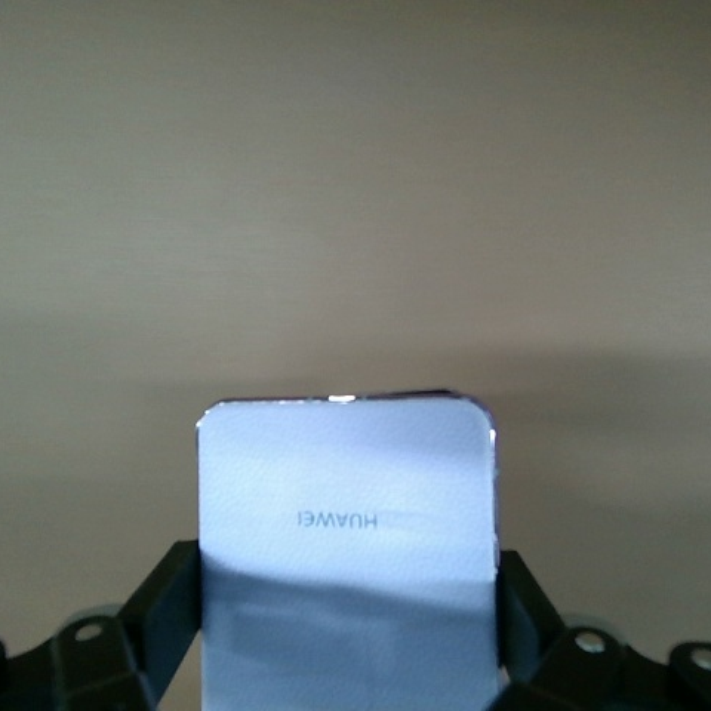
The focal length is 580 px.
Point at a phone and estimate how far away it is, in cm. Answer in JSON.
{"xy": [350, 547], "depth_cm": 12.8}
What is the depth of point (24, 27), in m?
0.21
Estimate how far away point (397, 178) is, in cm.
21.3
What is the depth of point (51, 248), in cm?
22.0
